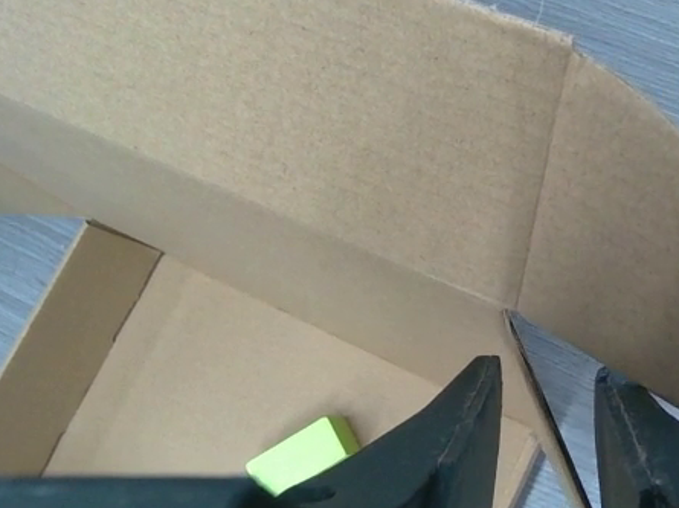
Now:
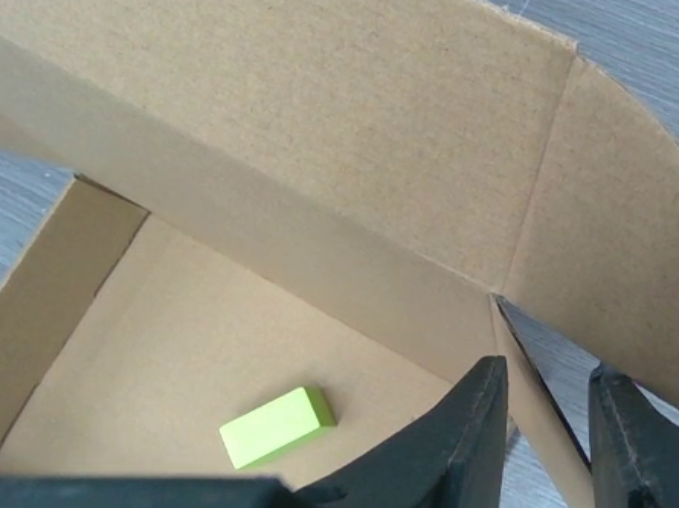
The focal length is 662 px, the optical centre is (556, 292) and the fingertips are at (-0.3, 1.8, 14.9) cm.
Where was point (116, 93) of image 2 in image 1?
[108, 137]
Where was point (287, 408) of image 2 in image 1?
[312, 439]
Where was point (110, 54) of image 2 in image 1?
[97, 96]
